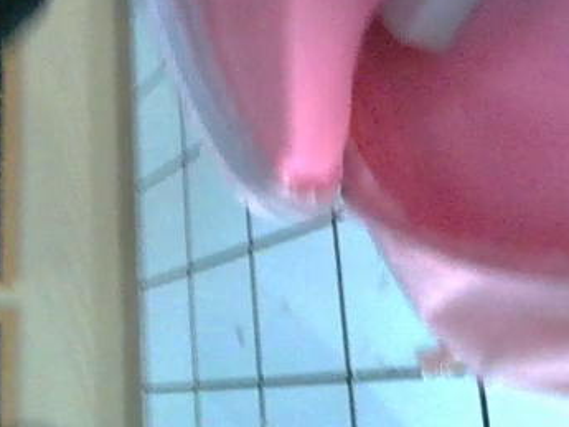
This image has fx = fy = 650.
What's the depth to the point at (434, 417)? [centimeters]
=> ~33.5 cm
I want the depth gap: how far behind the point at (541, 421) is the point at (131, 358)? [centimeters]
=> ~42.0 cm
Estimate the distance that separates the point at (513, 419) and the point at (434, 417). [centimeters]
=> ~5.0 cm
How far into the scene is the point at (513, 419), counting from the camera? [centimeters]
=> ~29.5 cm
